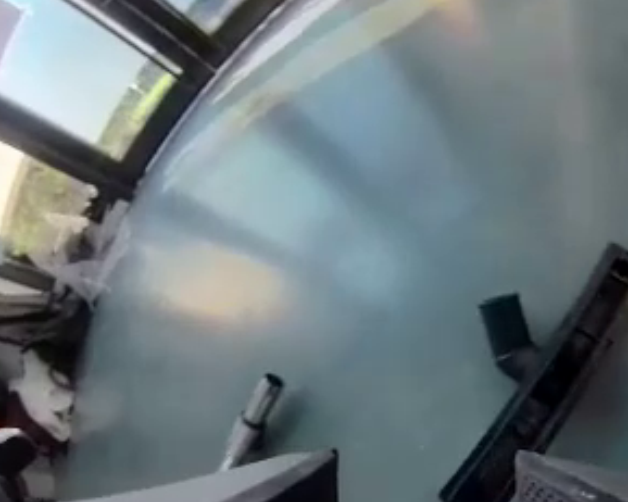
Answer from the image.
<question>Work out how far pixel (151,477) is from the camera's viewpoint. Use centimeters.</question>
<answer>around 69.9 centimeters</answer>
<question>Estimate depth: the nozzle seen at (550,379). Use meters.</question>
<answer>around 0.188 meters</answer>
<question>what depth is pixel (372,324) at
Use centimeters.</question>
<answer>around 38.4 centimeters</answer>
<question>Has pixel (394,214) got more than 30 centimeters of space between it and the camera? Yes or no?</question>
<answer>yes</answer>
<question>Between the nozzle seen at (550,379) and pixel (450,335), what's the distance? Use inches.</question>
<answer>around 4.8 inches</answer>
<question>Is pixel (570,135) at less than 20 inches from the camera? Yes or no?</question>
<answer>yes</answer>
